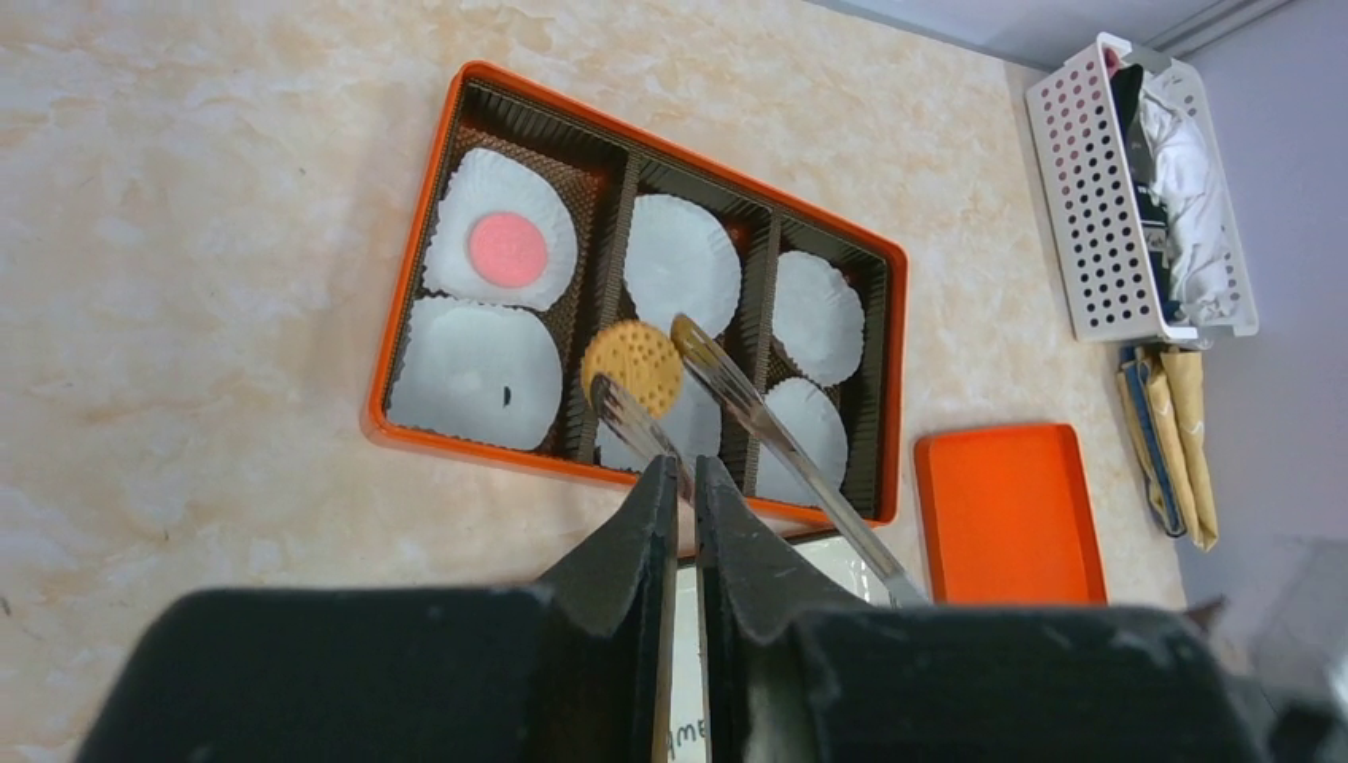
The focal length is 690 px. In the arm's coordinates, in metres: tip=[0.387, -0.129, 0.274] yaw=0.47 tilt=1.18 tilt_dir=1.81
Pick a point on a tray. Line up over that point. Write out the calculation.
Tray: at (606, 162)
Where the gripper would land: (453, 522)
Gap right in the picture ≈ 0.065 m
Gap up in the picture ≈ 0.215 m
Picture right, in the arm's axes = (cos(yaw), sin(yaw)) = (cos(0.47), sin(0.47)) = (0.892, 0.453)
Picture up, in the arm's axes = (-sin(yaw), cos(yaw)) = (-0.453, 0.892)
Move = gap right × picture right + gap up × picture up = 0.065 × (0.892, 0.453) + 0.215 × (-0.453, 0.892) = (-0.039, 0.221) m
New position = tip + move = (0.387, -0.129) + (-0.039, 0.221) = (0.348, 0.092) m
Distance to move = √((-0.039)² + 0.221²) = 0.224 m
Lined up already (within 0.02 m)? 0.224 ≥ 0.02, so no
